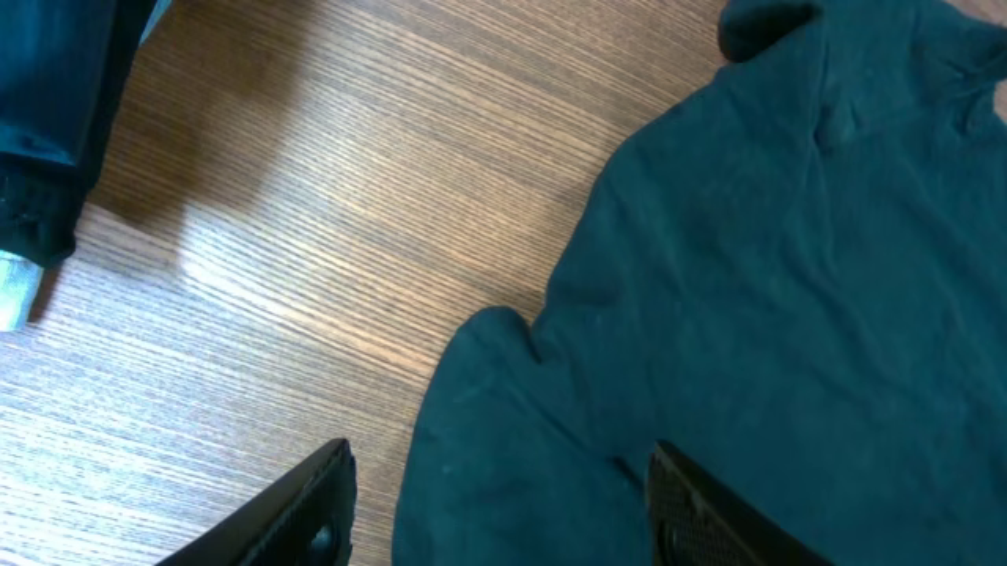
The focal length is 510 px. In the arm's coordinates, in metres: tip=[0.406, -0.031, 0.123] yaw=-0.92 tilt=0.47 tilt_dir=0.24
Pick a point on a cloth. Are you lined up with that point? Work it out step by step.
Cloth: at (767, 329)
Spot straight below the gripper: (441, 352)
Offset right in the picture ≈ 0.162 m
Offset up in the picture ≈ 0.008 m
Picture right, in the arm's axes = (cos(yaw), sin(yaw)) = (cos(-0.92), sin(-0.92)) = (0.606, -0.796)
Picture up, in the arm's axes = (-sin(yaw), cos(yaw)) = (0.796, 0.606)
Move = offset right × picture right + offset up × picture up = 0.162 × (0.606, -0.796) + 0.008 × (0.796, 0.606) = (0.105, -0.124) m
Goal = tip + move = (0.406, -0.031) + (0.105, -0.124) = (0.511, -0.155) m
Distance to move = √(0.105² + (-0.124)²) = 0.162 m
Lined up (within 0.02 m)? 0.162 ≥ 0.02, so no
